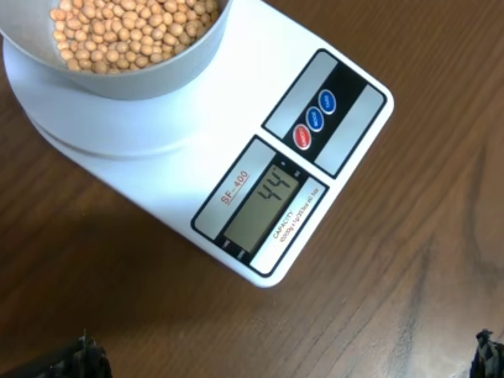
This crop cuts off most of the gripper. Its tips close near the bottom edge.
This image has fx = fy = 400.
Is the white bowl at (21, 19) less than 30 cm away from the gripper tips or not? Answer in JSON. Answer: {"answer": true}
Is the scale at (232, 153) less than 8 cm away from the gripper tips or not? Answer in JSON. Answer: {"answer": false}
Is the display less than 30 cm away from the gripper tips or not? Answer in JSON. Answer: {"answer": true}
